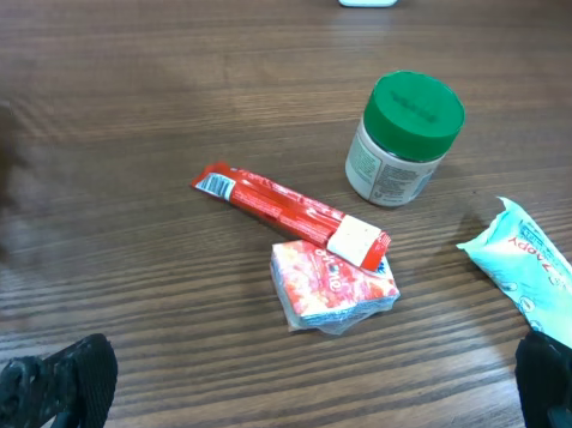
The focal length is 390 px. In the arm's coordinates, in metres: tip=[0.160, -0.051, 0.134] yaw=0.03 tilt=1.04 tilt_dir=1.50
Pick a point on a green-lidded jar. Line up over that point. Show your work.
Green-lidded jar: at (407, 138)
Going straight down, the gripper lands at: (271, 418)
Offset right in the image ≈ 0.071 m
Offset up in the image ≈ 0.155 m
Image right, in the arm's axes = (cos(yaw), sin(yaw)) = (cos(0.03), sin(0.03)) = (1.000, 0.030)
Image up, in the arm's axes = (-sin(yaw), cos(yaw)) = (-0.030, 1.000)
Move = offset right * image right + offset up * image up = 0.071 * (1.000, 0.030) + 0.155 * (-0.030, 1.000) = (0.066, 0.157) m
New position = tip + move = (0.160, -0.051) + (0.066, 0.157) = (0.226, 0.106) m
Length of the move = sqrt(0.066^2 + 0.157^2) = 0.170 m
Already lined up (within 0.02 m)? 0.170 >= 0.02, so no
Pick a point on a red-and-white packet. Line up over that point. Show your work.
Red-and-white packet: at (331, 285)
Going straight down, the gripper lands at: (271, 418)
Offset right in the image ≈ 0.030 m
Offset up in the image ≈ 0.071 m
Image right, in the arm's axes = (cos(yaw), sin(yaw)) = (cos(0.03), sin(0.03)) = (1.000, 0.030)
Image up, in the arm's axes = (-sin(yaw), cos(yaw)) = (-0.030, 1.000)
Move = offset right * image right + offset up * image up = 0.030 * (1.000, 0.030) + 0.071 * (-0.030, 1.000) = (0.028, 0.072) m
New position = tip + move = (0.160, -0.051) + (0.028, 0.072) = (0.188, 0.021) m
Length of the move = sqrt(0.028^2 + 0.072^2) = 0.077 m
Already lined up (within 0.02 m)? 0.077 >= 0.02, so no
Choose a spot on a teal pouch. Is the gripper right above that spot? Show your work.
Teal pouch: at (545, 285)
Going straight down, the gripper lands at: (271, 418)
Offset right in the image ≈ 0.183 m
Offset up in the image ≈ 0.084 m
Image right, in the arm's axes = (cos(yaw), sin(yaw)) = (cos(0.03), sin(0.03)) = (1.000, 0.030)
Image up, in the arm's axes = (-sin(yaw), cos(yaw)) = (-0.030, 1.000)
Move = offset right * image right + offset up * image up = 0.183 * (1.000, 0.030) + 0.084 * (-0.030, 1.000) = (0.180, 0.089) m
New position = tip + move = (0.160, -0.051) + (0.180, 0.089) = (0.340, 0.038) m
Length of the move = sqrt(0.180^2 + 0.089^2) = 0.201 m
Lined up (within 0.02 m)? 0.201 >= 0.02, so no
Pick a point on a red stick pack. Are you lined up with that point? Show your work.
Red stick pack: at (294, 214)
Going straight down, the gripper lands at: (271, 418)
Offset right in the image ≈ 0.006 m
Offset up in the image ≈ 0.121 m
Image right, in the arm's axes = (cos(yaw), sin(yaw)) = (cos(0.03), sin(0.03)) = (1.000, 0.030)
Image up, in the arm's axes = (-sin(yaw), cos(yaw)) = (-0.030, 1.000)
Move = offset right * image right + offset up * image up = 0.006 * (1.000, 0.030) + 0.121 * (-0.030, 1.000) = (0.002, 0.121) m
New position = tip + move = (0.160, -0.051) + (0.002, 0.121) = (0.162, 0.070) m
Length of the move = sqrt(0.002^2 + 0.121^2) = 0.121 m
Lined up (within 0.02 m)? 0.121 >= 0.02, so no
